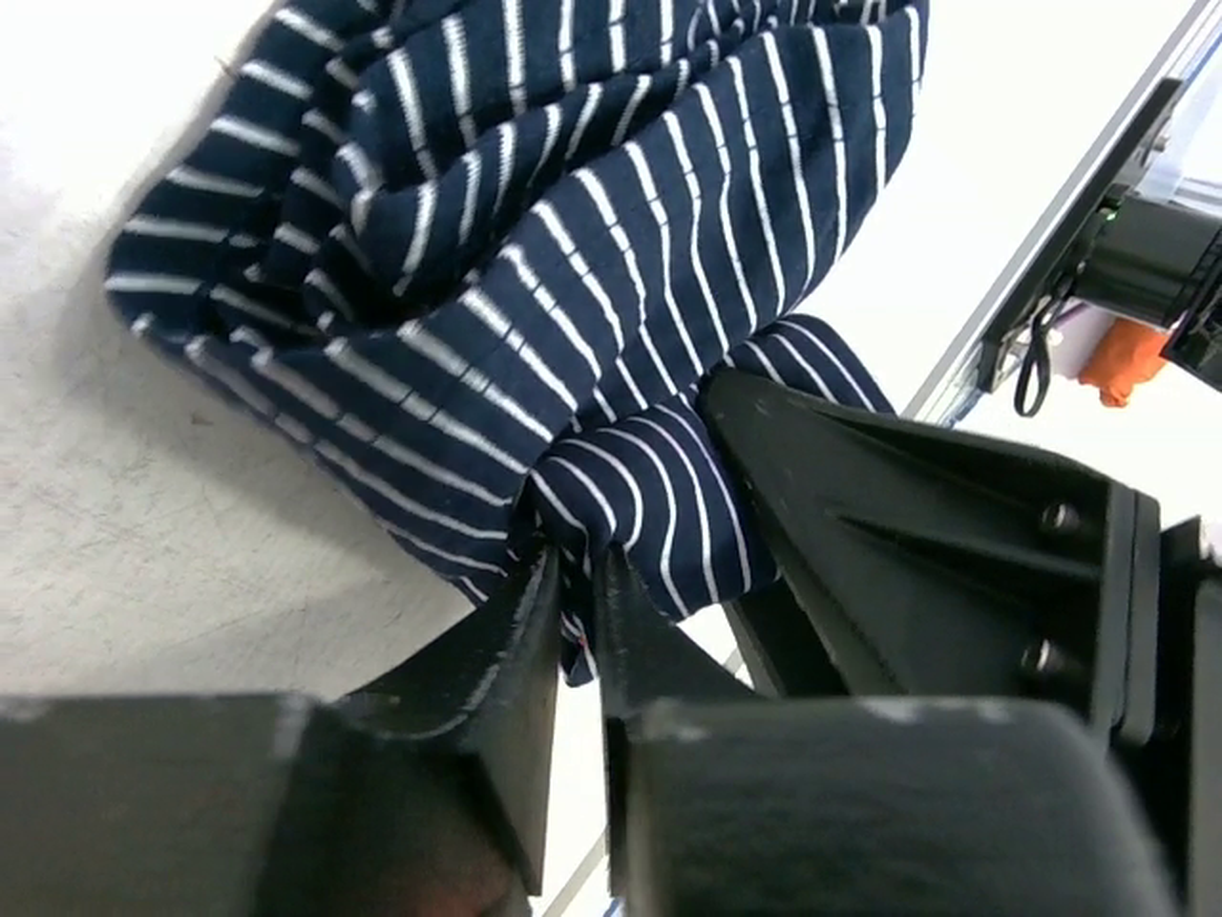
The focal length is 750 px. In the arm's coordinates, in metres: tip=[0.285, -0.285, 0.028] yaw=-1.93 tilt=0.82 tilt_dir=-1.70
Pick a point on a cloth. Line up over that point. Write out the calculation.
Cloth: pixel (464, 237)
Spot straight below the gripper: (528, 512)
Offset right in the picture ~ -0.017 m
Offset up in the picture ~ 0.072 m
Picture right, in the arm's axes = (cos(yaw), sin(yaw)) = (cos(-1.93), sin(-1.93)) = (-0.352, -0.936)
Picture up, in the arm's axes = (-sin(yaw), cos(yaw)) = (0.936, -0.352)
Move = offset right * picture right + offset up * picture up = -0.017 * (-0.352, -0.936) + 0.072 * (0.936, -0.352) = (0.073, -0.009) m
Goal = tip + move = (0.285, -0.285) + (0.073, -0.009) = (0.358, -0.294) m
Length of the move = sqrt(0.073**2 + (-0.009)**2) = 0.074 m
Lined up before moving (within 0.02 m)? 0.074 >= 0.02, so no
